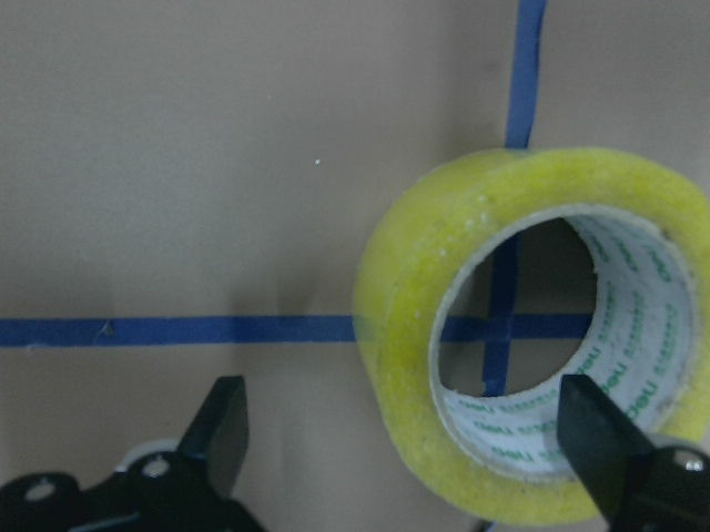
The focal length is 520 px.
**Question:** Estimate how far from the lens the spot at column 482, row 36 is.
**Answer:** approx. 17.4 cm

**Question:** Work out how far the spot at column 482, row 36 is from the spot at column 251, row 78.
**Answer:** approx. 7.8 cm

**Question:** What's the depth of the spot at column 317, row 369 in this frame?
**Answer:** approx. 19.0 cm

**Question:** So how far away from us is the spot at column 251, row 78 in this picture?
**Answer:** approx. 16.7 cm

**Question:** how far is the spot at column 475, row 385 from the spot at column 625, row 20 in real life
**Answer:** approx. 14.1 cm

**Question:** Length of the straight line joining the spot at column 652, row 304 and the spot at column 317, row 369?
**Answer:** approx. 11.6 cm

**Question:** Depth to the spot at column 475, row 385, please.
**Answer:** approx. 20.0 cm

**Question:** How far is the spot at column 652, row 304 from where the picture was taken?
**Answer:** approx. 16.8 cm

